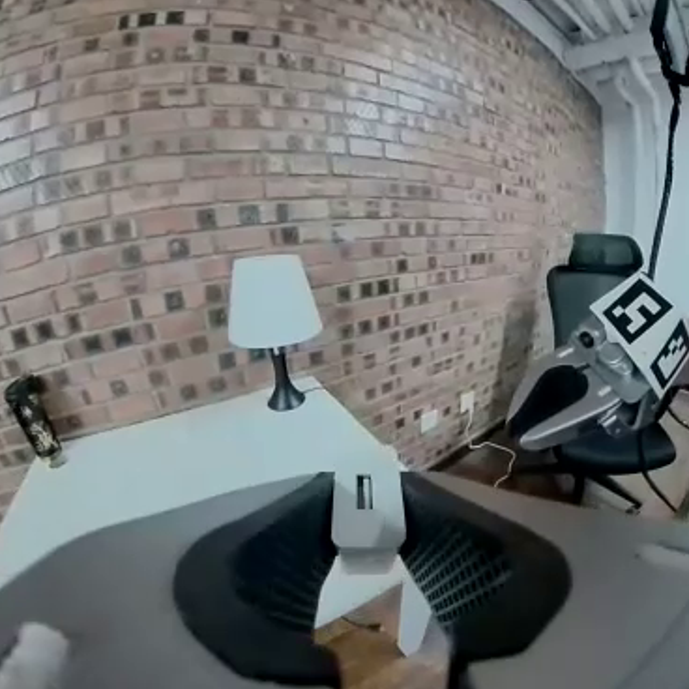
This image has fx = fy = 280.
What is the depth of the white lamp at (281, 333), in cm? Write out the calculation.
True size ≈ 17.9 cm
Endpoints: (229, 333), (317, 333)
Apparent size = 317 - 229 = 88 px
Depth = focal length · true size / apparent size = 280 · 17.9 / 88 = 57.0 cm
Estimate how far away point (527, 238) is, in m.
1.219
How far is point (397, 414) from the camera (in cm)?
104.4
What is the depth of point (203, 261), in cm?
58.6
